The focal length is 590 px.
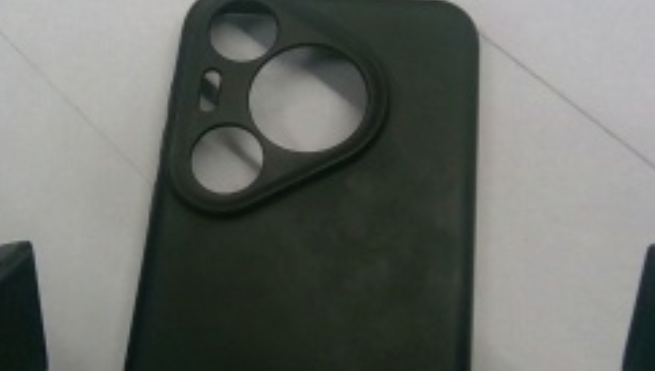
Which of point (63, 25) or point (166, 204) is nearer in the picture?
point (166, 204)

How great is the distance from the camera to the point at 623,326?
0.467ft

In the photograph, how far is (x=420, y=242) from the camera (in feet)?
0.452

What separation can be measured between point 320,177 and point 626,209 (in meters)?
0.077

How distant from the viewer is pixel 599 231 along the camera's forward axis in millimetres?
150

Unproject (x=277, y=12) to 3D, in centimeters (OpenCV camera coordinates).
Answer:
(-1.4, -4.5, 15.8)

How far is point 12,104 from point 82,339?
0.230 feet

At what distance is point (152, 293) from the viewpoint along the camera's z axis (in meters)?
0.132

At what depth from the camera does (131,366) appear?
0.418 ft

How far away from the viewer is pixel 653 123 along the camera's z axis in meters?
0.160

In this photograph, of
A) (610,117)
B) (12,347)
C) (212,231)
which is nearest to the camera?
(12,347)

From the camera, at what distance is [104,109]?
15.9cm

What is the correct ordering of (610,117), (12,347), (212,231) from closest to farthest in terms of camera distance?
1. (12,347)
2. (212,231)
3. (610,117)

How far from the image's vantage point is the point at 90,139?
156 millimetres

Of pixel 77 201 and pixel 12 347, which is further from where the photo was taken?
pixel 77 201

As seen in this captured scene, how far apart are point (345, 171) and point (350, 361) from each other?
0.044 meters

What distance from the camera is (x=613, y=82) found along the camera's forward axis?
0.536 ft

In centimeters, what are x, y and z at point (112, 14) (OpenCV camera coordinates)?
(-6.2, -4.9, 16.9)

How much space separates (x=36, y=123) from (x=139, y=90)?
0.098ft

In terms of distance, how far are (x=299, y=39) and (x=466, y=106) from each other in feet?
0.150

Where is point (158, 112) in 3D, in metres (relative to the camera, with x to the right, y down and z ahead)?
(-0.046, -0.020, 0.159)

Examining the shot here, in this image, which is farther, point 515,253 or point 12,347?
point 515,253

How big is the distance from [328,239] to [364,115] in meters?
0.039
